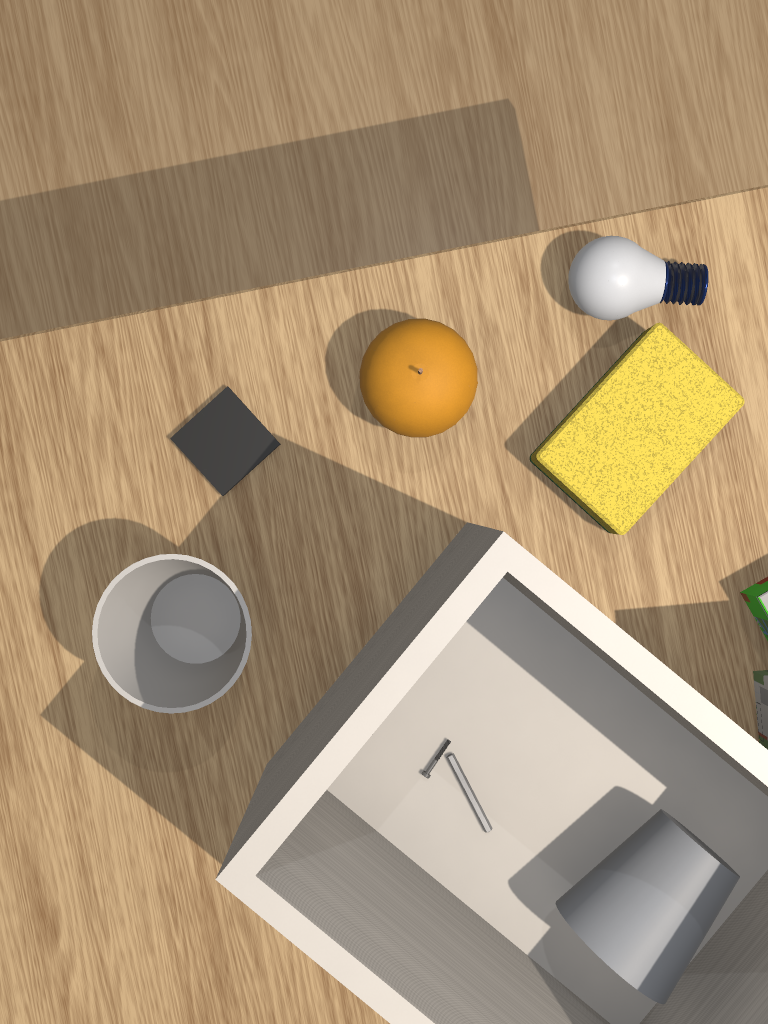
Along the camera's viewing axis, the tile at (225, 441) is seventy-one centimetres out.
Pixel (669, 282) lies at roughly sixty-eight centimetres from the camera.
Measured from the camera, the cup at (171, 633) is seventy-two centimetres away.
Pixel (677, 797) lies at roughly seventy-two centimetres from the camera.
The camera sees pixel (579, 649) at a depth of seventy-two centimetres.
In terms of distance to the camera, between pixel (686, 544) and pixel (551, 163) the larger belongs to pixel (551, 163).
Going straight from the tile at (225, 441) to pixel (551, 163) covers one hundred six centimetres.
